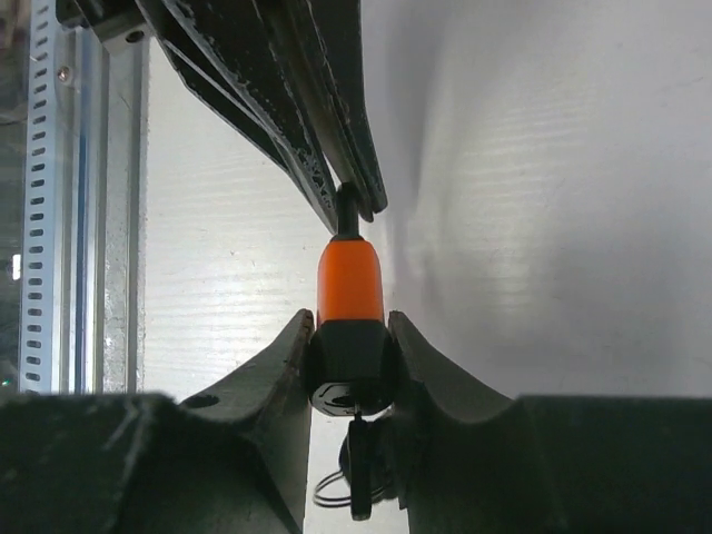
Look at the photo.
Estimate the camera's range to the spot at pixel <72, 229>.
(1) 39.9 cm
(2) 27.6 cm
(2) 27.6 cm
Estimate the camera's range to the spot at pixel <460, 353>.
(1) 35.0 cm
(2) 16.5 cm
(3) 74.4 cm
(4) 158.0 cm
(2) 16.5 cm
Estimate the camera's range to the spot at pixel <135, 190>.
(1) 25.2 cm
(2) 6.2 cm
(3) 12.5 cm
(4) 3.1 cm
(1) 25.2 cm
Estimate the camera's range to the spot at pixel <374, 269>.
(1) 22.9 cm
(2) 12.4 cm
(2) 12.4 cm
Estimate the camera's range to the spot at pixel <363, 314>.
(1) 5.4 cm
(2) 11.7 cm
(2) 11.7 cm
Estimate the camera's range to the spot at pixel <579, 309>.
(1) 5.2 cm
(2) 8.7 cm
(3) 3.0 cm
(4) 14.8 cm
(4) 14.8 cm
